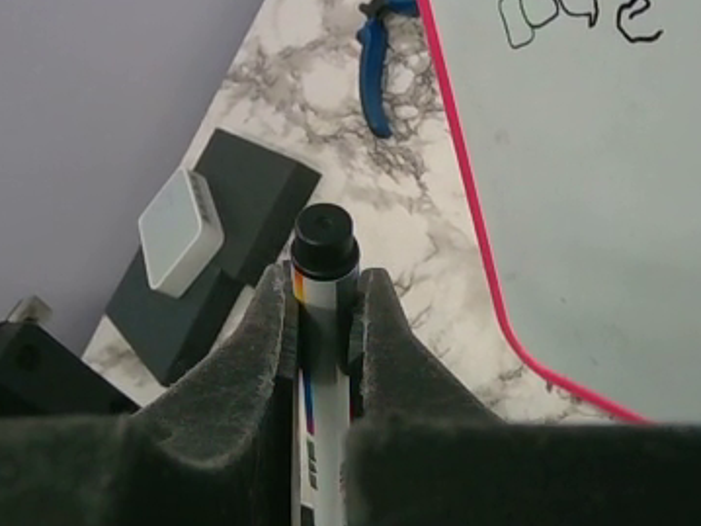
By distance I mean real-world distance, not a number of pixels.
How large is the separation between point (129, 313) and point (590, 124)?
0.511 m

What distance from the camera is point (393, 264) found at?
489 mm

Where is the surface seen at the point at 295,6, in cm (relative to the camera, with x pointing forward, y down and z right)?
(72.9, -25.0, -5.3)

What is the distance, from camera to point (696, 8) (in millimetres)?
194

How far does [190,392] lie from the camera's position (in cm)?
9.2

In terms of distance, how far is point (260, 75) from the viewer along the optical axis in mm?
726

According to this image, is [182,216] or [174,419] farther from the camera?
[182,216]

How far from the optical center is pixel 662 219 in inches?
9.56

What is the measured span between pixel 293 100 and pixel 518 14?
42.6 cm

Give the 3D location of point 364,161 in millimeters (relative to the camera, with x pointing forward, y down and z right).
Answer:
(552, -74, 10)

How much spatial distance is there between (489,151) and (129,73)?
56.3 cm

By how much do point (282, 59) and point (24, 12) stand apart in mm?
244

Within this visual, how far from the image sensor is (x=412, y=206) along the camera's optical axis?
0.493 metres

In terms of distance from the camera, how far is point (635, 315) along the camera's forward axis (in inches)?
10.95

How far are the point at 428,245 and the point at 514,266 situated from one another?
0.145 meters

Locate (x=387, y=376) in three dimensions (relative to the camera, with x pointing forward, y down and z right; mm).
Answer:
(94, 13, 5)

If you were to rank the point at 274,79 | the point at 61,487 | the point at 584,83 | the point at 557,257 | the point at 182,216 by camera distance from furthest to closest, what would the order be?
the point at 274,79 > the point at 182,216 > the point at 557,257 > the point at 584,83 > the point at 61,487

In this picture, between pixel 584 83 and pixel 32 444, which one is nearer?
pixel 32 444

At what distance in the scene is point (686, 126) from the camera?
0.709 ft

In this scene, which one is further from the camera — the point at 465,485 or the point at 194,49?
the point at 194,49

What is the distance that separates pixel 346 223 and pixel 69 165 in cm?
70.9

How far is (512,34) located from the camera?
0.840ft

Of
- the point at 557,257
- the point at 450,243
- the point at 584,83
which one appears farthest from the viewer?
the point at 450,243
